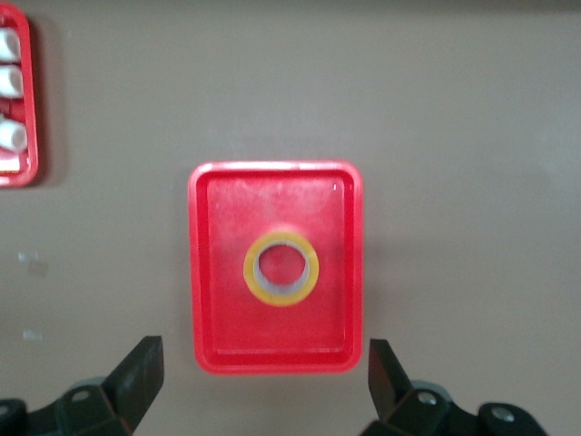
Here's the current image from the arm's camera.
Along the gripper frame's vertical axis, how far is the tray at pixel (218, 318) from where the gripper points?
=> Down by 5.9 in.
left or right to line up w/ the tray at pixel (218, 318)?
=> left
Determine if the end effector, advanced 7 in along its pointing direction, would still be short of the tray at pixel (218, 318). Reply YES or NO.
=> YES.
